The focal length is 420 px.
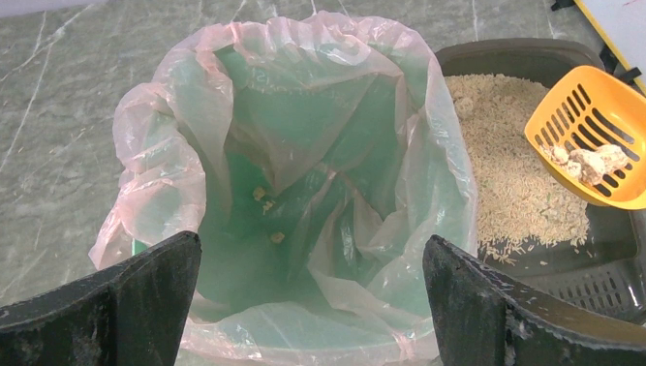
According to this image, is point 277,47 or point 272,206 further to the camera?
point 272,206

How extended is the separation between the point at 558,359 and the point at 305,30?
0.889ft

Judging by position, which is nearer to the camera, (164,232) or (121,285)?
(121,285)

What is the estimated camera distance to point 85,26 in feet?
1.993

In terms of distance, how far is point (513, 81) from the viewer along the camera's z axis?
0.565 metres

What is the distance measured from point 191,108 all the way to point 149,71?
349 millimetres

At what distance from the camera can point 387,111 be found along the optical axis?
1.086 ft

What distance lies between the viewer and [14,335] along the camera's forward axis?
0.201ft

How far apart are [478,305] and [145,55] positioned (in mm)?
613

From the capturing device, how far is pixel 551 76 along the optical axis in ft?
1.786

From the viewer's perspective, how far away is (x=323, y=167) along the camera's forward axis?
42.4cm

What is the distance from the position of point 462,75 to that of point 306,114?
302mm

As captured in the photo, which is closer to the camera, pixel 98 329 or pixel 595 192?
pixel 98 329

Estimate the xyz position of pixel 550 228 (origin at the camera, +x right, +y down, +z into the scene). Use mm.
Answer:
(287, 58, 520)

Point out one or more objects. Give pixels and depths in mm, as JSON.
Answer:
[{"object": "pale clumps", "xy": [589, 160], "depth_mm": 337}]

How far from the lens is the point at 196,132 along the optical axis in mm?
299

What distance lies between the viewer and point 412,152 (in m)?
0.310

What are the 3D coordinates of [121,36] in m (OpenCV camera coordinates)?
(-0.290, -0.211, 0.604)
